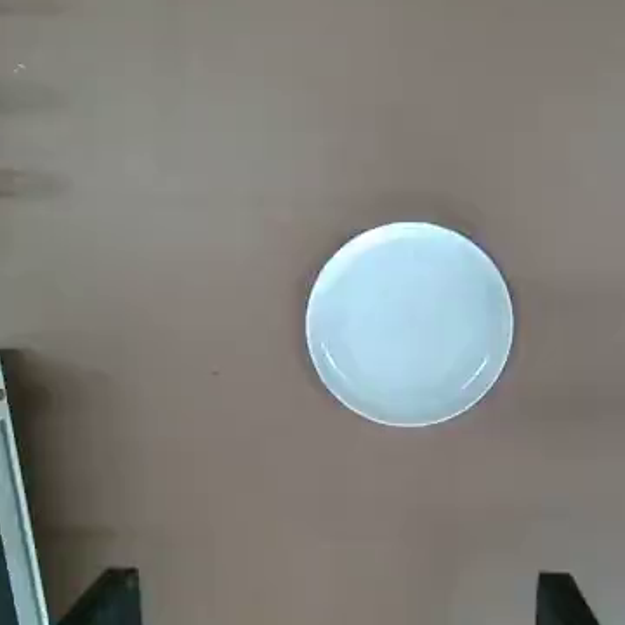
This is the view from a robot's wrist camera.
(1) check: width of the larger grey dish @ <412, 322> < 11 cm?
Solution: No.
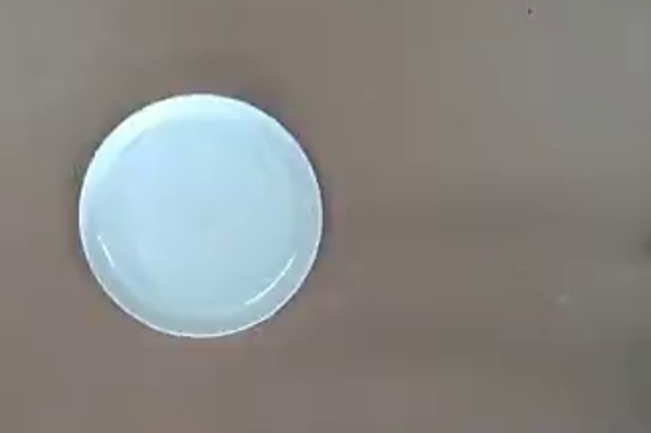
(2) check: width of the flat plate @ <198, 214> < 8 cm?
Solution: No.
